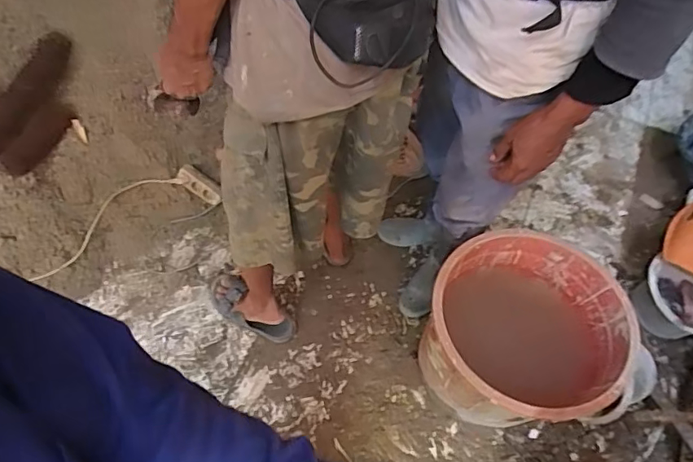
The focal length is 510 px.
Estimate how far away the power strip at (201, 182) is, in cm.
167.5
